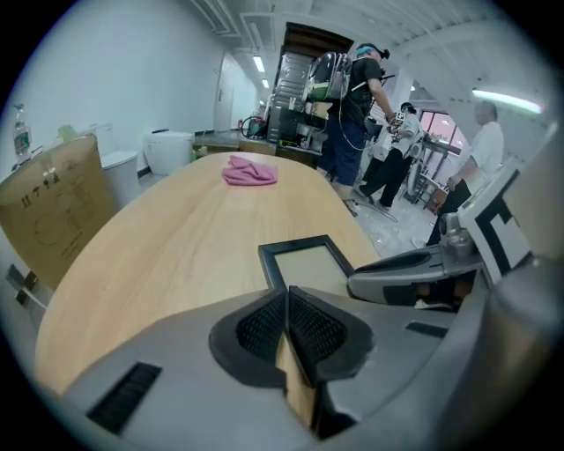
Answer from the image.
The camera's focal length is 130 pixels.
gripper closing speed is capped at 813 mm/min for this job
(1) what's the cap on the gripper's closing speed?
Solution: 813 mm/min
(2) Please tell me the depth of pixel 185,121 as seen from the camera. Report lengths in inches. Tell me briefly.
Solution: Pixel 185,121 sits about 62.3in away.
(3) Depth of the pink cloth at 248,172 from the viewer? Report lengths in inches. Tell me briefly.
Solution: Close to 13.3in.
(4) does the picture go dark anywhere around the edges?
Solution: yes, the corners are black from the round wide-angle lens.
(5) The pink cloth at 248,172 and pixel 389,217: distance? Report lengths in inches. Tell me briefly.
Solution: They're about 74.1in apart.
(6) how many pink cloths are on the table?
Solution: there's one pink cloth on the table.
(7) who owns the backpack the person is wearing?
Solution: can't tell from the photo
